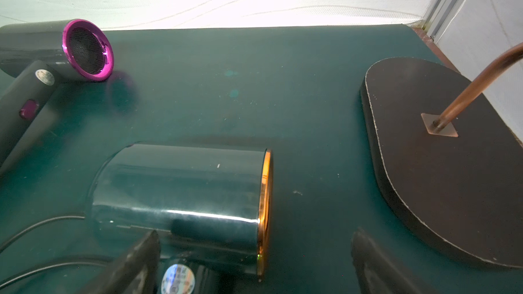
> Should the hand be moved left or right to match up with the round sticker at (x=43, y=75)? Return JSON.
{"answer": "left"}
> To aim straight at the round sticker at (x=43, y=75), how far up or down in the gripper's own frame should the gripper travel in inches? Return JSON. Use signs: + is down.
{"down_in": -1.4}
> How far does the camera sit from the round sticker at (x=43, y=75) in inches? Return JSON.
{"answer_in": 9.8}
> gap between jaw tips and the hair dryer at (x=47, y=53) in inches? Return JSON.
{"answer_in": 13.7}
